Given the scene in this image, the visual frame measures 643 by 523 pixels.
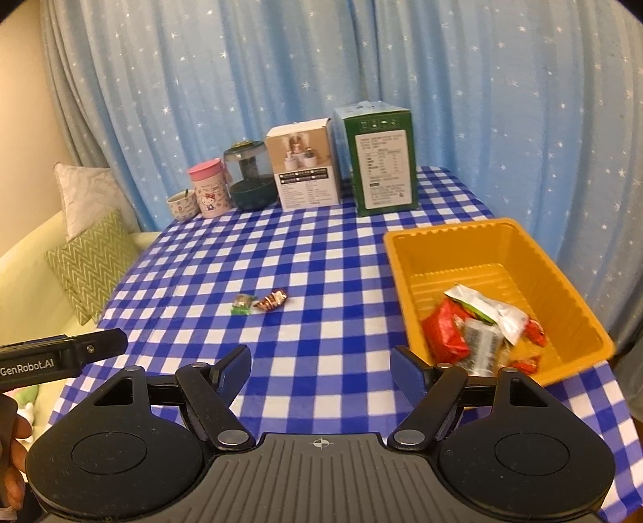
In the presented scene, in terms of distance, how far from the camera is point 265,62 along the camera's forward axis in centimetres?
73.3

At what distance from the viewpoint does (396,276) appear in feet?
1.13

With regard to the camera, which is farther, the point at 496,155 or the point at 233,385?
the point at 496,155

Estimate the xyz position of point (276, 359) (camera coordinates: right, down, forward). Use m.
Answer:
(-0.055, 0.100, 0.363)

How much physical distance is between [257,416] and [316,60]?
0.80 m

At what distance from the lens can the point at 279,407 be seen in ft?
1.01

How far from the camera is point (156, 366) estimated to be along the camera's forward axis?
1.247 feet

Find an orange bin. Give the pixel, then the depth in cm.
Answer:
(446,237), 40.9 cm

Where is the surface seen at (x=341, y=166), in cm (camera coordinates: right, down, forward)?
(5.7, -30.2, 77.1)

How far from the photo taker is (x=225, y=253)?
1.920 ft

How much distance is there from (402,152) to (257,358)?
0.43 m

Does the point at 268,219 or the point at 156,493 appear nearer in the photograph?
the point at 156,493

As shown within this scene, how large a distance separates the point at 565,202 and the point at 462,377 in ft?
3.48

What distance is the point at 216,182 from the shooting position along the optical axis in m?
0.72

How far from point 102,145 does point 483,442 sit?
65.82 inches

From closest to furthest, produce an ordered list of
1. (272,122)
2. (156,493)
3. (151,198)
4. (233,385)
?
(156,493) → (233,385) → (272,122) → (151,198)

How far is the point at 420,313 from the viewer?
37.5 cm

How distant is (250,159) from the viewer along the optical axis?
0.68 meters
